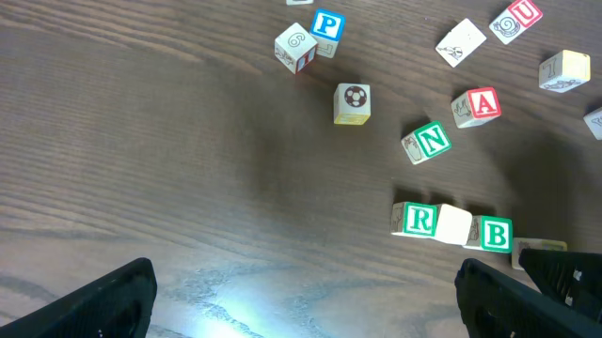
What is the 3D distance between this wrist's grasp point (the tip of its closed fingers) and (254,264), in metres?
0.20

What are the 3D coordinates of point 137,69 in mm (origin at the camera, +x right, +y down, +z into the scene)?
(-165, -100, 303)

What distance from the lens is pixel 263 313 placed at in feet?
0.89

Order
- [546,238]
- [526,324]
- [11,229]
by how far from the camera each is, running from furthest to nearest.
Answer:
[546,238]
[11,229]
[526,324]

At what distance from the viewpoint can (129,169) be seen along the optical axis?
0.932 feet

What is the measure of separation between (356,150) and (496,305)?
238 millimetres

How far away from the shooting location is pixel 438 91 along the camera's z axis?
32.6cm

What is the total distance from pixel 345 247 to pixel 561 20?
1.217 ft

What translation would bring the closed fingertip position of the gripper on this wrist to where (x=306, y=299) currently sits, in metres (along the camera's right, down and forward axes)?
(0.004, 0.084, 0.181)

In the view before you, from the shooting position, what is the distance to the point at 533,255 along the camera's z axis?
0.869 feet

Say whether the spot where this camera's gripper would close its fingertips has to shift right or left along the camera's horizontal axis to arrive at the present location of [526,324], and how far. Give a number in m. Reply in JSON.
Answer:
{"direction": "right", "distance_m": 0.049}

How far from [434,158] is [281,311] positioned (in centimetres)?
21.0

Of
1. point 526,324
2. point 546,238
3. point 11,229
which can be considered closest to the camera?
point 526,324

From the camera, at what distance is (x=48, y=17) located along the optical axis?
306mm

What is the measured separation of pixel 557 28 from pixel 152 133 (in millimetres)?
466

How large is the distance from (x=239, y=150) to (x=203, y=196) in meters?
0.06

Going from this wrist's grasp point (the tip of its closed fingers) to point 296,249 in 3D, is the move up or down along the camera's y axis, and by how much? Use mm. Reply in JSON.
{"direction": "down", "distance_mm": 41}

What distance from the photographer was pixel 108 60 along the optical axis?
0.991 ft

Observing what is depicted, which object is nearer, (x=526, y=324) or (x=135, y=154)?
(x=526, y=324)

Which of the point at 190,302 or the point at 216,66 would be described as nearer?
the point at 190,302

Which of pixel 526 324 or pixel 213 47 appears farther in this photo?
pixel 213 47

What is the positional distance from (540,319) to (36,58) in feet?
1.36

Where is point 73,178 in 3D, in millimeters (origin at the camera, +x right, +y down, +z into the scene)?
(-211, 9, 279)

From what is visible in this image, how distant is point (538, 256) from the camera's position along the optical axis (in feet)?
0.85

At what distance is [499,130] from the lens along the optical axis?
324 millimetres

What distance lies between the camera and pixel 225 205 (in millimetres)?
286

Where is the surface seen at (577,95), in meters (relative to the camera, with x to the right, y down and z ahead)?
(0.308, -0.083, 0.340)
